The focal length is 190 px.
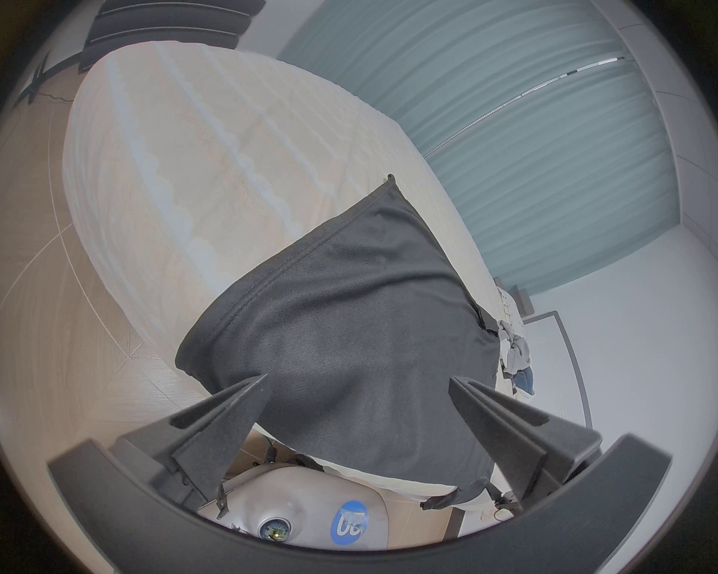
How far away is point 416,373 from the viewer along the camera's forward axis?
0.201m

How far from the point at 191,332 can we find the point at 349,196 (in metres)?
0.225

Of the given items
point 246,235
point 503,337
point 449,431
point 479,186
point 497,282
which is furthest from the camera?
point 497,282

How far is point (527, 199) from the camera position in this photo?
1129mm

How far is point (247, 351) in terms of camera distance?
0.348 ft

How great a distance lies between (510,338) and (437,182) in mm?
926

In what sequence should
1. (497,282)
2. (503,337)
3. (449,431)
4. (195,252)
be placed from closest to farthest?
1. (195,252)
2. (449,431)
3. (503,337)
4. (497,282)

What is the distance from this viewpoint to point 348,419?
0.133 m

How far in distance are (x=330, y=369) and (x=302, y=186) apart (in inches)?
6.89

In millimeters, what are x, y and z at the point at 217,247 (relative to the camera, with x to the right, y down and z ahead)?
(-91, -26, 108)

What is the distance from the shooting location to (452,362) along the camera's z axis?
0.916 ft

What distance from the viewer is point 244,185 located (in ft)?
0.436

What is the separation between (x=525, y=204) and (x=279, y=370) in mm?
1863

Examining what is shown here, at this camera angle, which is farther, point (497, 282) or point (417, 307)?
point (497, 282)

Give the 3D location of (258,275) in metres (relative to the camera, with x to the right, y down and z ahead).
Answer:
(-0.067, -0.008, 0.121)

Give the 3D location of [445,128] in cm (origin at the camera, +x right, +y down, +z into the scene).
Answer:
(63.1, -115.0, 109.2)

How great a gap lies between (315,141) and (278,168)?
0.114 meters

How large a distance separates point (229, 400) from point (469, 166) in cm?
171.8

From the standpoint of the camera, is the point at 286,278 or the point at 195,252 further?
the point at 286,278

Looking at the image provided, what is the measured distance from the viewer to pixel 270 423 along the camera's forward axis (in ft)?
0.350

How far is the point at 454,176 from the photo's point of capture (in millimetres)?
1274

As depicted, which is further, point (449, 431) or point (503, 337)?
point (503, 337)

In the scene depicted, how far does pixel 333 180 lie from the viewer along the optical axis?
0.226 metres
